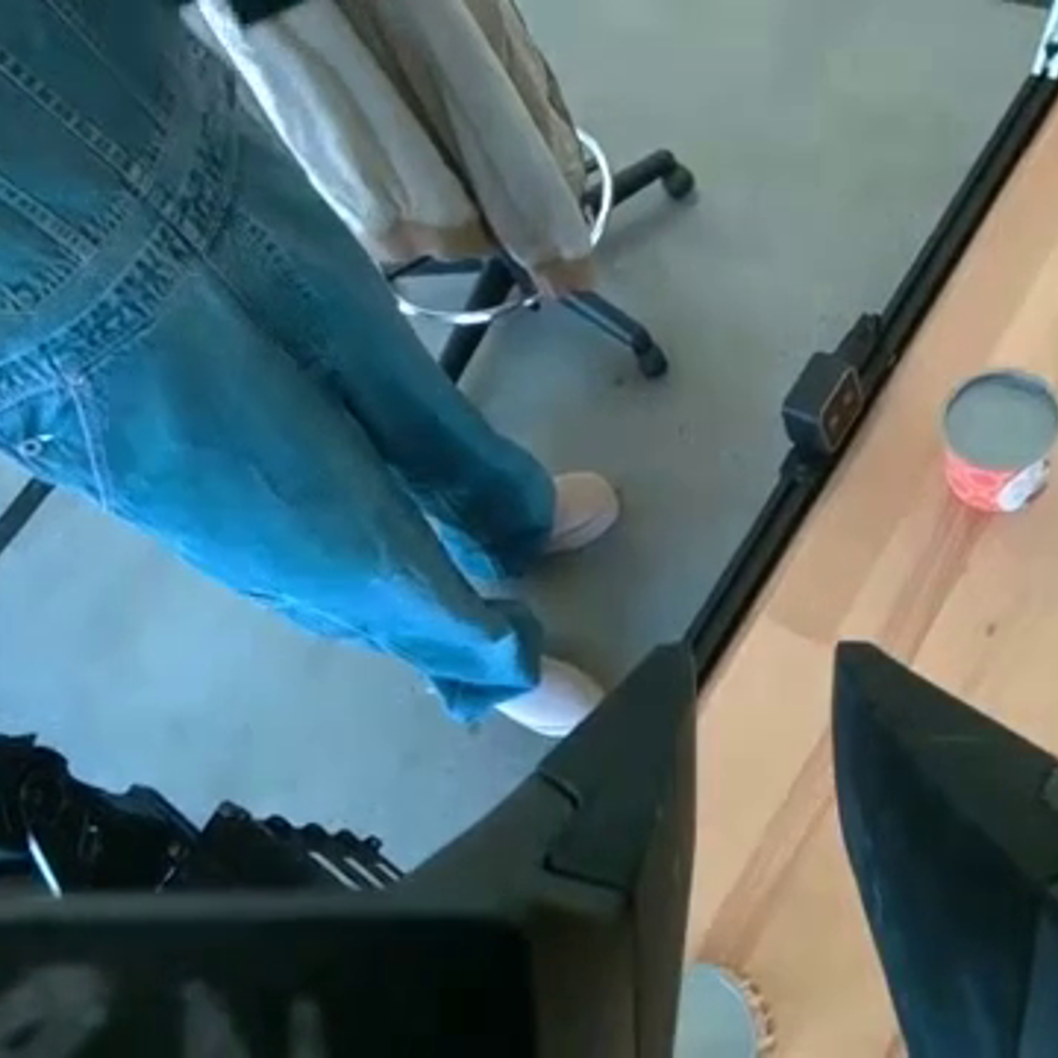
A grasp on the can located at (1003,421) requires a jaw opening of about 0.058 m.
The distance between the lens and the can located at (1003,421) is 0.520 m.
